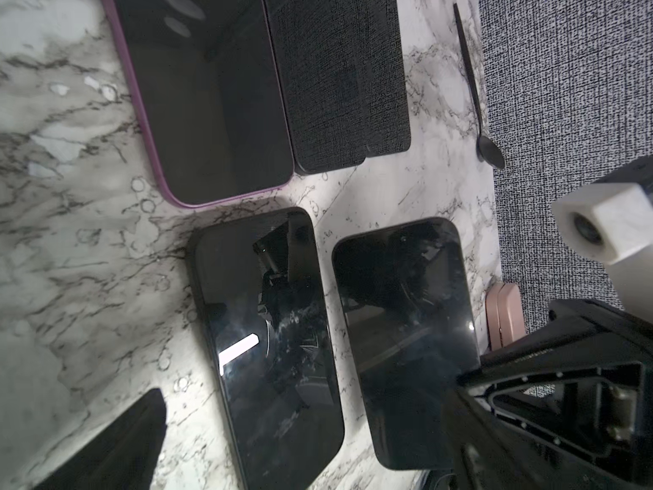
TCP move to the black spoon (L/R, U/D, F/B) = Right by 26.7 centimetres, up by 1.5 centimetres, forward by 34.5 centimetres
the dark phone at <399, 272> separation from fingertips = 9.4 centimetres
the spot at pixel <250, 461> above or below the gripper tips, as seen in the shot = Below
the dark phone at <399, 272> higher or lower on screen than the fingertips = Higher
